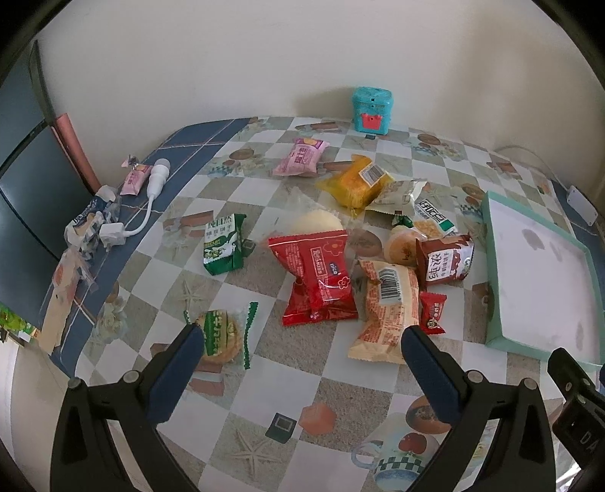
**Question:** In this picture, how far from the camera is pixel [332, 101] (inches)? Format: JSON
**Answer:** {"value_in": 18.6}

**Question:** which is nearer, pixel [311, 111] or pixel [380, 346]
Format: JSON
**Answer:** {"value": "pixel [380, 346]"}

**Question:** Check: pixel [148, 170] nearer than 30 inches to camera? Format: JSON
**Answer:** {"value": true}

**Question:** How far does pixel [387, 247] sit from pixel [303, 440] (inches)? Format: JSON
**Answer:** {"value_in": 7.9}

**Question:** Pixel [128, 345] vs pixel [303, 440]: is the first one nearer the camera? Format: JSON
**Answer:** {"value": false}

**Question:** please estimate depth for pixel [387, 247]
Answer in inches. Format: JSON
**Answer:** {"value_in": 9.1}

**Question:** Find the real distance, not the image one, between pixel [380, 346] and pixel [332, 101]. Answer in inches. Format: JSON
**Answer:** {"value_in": 20.5}

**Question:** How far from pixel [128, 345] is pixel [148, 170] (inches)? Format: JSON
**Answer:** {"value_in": 15.6}

